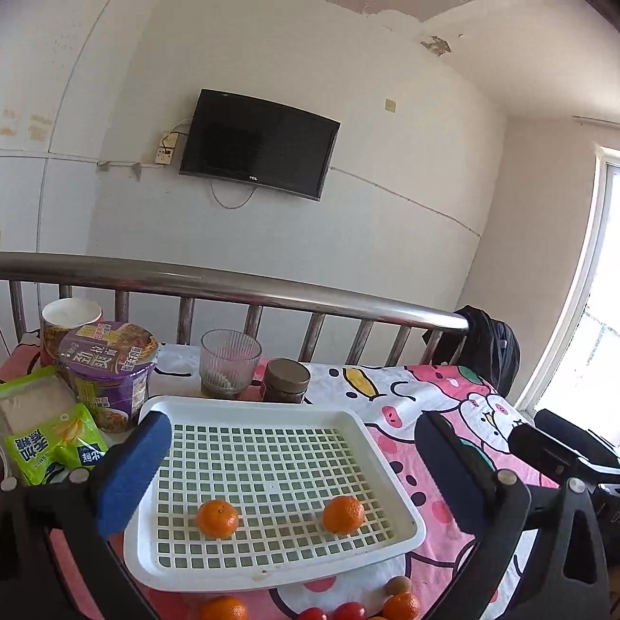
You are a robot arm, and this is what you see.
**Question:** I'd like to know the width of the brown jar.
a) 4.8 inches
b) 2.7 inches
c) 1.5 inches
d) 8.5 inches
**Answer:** b)

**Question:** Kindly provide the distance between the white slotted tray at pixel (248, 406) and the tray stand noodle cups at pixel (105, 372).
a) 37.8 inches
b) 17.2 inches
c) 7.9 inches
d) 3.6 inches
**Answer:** c)

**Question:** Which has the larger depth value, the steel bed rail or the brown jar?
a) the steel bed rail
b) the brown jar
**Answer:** a)

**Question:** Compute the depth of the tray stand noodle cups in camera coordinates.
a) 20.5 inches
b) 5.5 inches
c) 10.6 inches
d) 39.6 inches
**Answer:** c)

